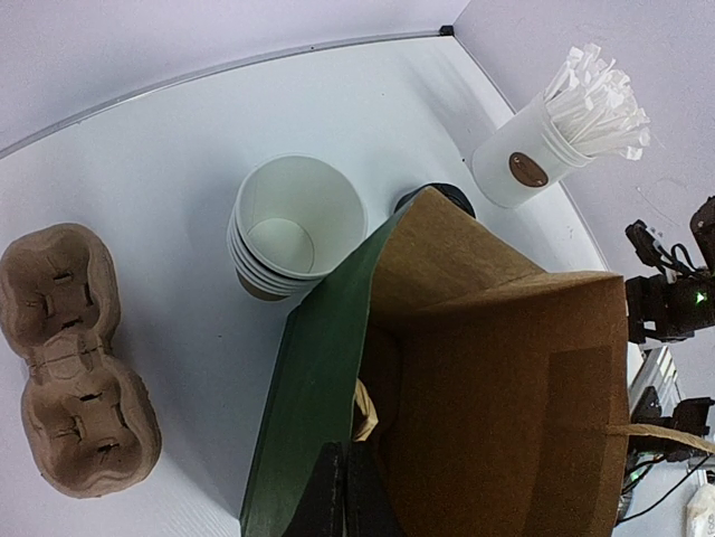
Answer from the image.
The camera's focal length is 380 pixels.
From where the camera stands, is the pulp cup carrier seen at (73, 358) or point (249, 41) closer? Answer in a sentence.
The pulp cup carrier seen at (73, 358) is nearer the lens.
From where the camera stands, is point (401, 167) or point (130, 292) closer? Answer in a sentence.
Point (130, 292) is nearer the lens.
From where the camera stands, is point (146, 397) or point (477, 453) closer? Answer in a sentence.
Point (477, 453) is nearer the lens.
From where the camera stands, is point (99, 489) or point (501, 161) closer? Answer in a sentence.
Point (99, 489) is nearer the lens.
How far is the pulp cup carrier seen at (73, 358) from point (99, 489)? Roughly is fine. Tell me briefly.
roughly 10 cm
